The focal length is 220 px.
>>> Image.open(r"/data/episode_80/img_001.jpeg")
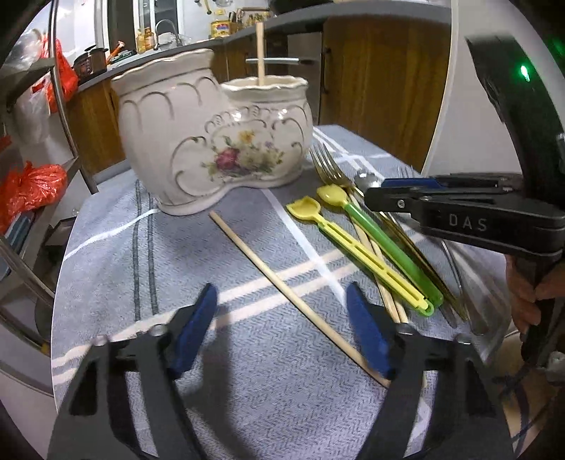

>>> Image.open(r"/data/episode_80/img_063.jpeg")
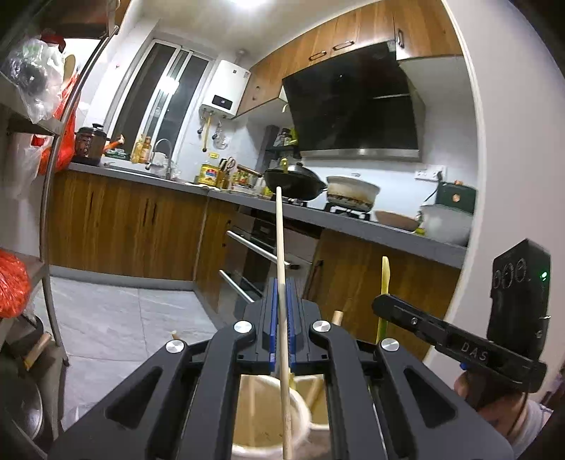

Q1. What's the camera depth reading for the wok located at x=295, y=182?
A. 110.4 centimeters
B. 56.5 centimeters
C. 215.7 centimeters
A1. A. 110.4 centimeters

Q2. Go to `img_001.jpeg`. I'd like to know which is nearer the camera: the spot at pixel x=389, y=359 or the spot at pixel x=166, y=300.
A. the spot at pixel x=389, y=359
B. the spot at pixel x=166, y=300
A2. A. the spot at pixel x=389, y=359

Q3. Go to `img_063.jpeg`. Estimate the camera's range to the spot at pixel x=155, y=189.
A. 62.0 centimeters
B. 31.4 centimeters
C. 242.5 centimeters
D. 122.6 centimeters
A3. D. 122.6 centimeters

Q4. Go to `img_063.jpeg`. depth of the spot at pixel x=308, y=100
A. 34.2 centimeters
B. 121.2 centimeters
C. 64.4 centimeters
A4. B. 121.2 centimeters

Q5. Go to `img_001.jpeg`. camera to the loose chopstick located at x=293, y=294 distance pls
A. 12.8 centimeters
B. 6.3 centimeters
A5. A. 12.8 centimeters

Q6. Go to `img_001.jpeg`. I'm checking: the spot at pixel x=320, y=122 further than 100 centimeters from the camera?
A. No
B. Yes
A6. A. No

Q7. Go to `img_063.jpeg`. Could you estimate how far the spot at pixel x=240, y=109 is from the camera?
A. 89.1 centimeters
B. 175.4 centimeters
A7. B. 175.4 centimeters

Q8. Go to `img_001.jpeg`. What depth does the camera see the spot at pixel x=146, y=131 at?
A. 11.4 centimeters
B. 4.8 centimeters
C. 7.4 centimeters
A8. A. 11.4 centimeters

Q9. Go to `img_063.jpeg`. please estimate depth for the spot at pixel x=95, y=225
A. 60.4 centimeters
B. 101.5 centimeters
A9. B. 101.5 centimeters

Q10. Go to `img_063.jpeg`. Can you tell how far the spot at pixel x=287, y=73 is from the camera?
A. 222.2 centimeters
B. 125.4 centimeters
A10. B. 125.4 centimeters

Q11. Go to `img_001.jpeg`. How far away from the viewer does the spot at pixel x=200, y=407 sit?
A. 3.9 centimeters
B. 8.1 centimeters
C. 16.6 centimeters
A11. B. 8.1 centimeters

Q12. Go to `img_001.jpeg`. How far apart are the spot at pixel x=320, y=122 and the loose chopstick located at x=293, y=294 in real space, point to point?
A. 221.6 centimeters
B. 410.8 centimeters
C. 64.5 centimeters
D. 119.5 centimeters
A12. C. 64.5 centimeters

